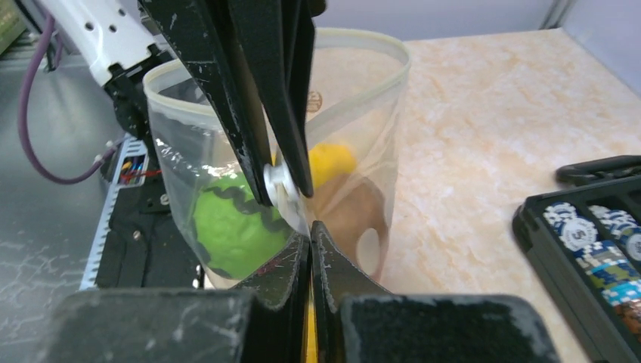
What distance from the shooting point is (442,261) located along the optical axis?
37.1 cm

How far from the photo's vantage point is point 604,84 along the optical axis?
1.850 feet

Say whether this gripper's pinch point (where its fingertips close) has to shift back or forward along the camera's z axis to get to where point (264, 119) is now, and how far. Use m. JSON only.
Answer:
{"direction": "back", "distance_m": 0.034}

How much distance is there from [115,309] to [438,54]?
0.69 metres

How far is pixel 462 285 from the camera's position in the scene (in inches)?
13.93

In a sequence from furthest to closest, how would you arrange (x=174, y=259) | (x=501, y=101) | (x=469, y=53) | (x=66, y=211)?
1. (x=469, y=53)
2. (x=501, y=101)
3. (x=66, y=211)
4. (x=174, y=259)

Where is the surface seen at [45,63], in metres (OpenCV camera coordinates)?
(-0.513, -0.224, 0.602)

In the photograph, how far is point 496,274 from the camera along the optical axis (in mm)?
361

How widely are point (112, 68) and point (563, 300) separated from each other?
516mm

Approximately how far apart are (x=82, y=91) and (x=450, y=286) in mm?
648

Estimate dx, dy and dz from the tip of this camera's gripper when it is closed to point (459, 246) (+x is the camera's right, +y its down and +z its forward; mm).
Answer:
(167, 53, 233)

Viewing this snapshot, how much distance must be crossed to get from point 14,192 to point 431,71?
662 mm

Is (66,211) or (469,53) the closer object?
(66,211)

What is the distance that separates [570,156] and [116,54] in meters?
0.59

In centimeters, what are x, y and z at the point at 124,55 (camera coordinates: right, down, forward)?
(-20.2, -13.2, 33.2)

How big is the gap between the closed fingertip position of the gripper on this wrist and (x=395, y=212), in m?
0.28

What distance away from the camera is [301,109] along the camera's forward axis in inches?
5.13

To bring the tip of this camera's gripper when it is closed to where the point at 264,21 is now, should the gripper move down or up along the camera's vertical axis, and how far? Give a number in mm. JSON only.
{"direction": "up", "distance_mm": 65}

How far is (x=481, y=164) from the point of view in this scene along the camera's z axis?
45.6cm

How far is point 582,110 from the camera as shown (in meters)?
0.52

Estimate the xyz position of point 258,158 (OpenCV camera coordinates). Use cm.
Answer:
(-2.1, -0.9, 11.2)

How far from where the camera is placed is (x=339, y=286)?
3.13 inches

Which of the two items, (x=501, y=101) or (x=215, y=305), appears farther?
(x=501, y=101)

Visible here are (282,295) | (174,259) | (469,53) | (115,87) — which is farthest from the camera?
(469,53)

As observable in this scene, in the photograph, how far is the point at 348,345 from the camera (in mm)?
33

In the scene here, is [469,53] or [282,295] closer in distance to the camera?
[282,295]

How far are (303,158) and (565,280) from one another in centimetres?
33.7
